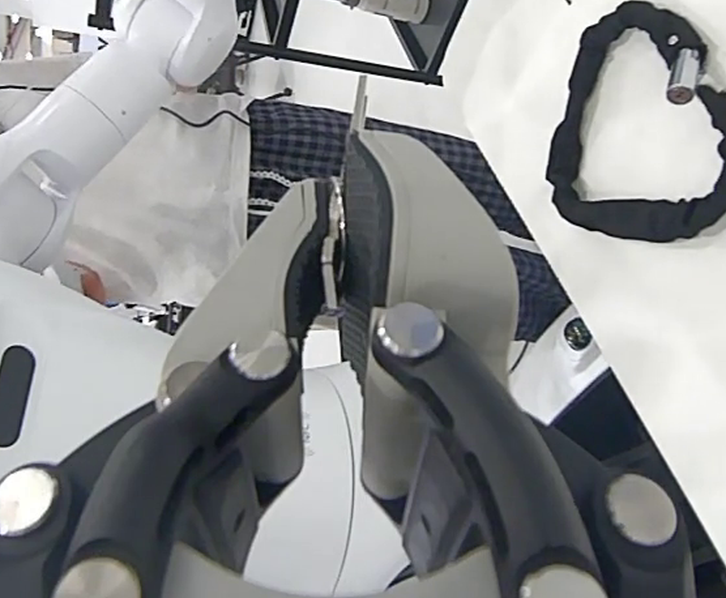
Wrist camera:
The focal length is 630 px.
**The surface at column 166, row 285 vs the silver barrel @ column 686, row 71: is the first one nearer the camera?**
No.

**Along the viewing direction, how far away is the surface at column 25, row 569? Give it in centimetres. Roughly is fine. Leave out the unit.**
7

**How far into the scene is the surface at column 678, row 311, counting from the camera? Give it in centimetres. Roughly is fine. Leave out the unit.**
49

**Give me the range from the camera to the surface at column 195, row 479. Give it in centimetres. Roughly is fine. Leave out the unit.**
8

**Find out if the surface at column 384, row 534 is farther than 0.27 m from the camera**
Yes.

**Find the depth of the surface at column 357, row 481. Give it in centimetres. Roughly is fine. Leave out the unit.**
53

